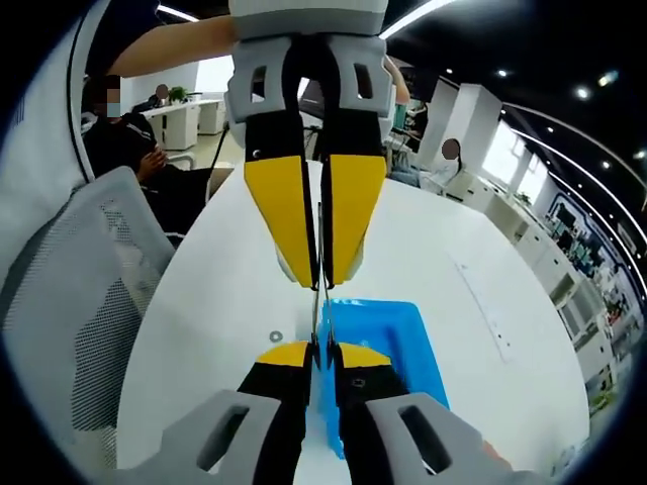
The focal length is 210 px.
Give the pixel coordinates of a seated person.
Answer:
[126,141]

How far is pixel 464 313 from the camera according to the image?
330 millimetres

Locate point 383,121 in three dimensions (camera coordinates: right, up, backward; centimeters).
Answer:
(2.4, 5.2, -7.6)

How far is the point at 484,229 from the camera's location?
72.4 cm

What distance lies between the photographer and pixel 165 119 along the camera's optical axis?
2.110m

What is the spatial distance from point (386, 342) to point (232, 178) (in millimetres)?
511

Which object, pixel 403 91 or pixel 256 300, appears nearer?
pixel 403 91

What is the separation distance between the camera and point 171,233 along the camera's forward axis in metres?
0.663

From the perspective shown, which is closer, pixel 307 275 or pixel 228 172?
pixel 307 275

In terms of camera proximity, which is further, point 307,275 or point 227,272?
point 227,272

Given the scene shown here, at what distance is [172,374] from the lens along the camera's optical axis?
15.2 cm

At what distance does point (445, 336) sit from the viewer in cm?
28.2

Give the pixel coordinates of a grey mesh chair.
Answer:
[81, 303]

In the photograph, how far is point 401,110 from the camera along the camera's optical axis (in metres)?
1.557

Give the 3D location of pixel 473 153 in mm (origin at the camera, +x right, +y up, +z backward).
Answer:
(2893, 1847, -3167)

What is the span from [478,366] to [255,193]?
388 mm

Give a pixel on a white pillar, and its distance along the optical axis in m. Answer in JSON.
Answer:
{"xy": [475, 126], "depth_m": 2.819}

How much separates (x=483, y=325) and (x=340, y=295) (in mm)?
299

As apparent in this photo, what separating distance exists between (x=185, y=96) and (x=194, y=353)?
4070 mm

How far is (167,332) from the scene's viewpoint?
185mm
